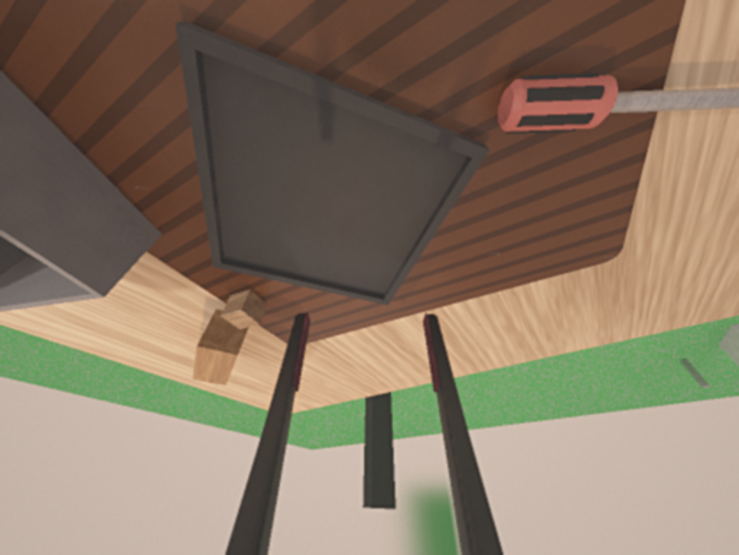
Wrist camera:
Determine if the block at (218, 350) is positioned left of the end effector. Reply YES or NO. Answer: YES
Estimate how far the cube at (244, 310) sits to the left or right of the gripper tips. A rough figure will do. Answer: Best guess: 0.13 m left.
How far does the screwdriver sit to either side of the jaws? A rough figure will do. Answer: 0.11 m right.
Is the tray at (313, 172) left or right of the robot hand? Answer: Left!
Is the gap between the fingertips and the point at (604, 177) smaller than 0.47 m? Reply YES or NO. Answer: YES
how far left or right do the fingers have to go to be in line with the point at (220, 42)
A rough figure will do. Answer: Approximately 0.07 m left.
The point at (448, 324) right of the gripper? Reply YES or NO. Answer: YES
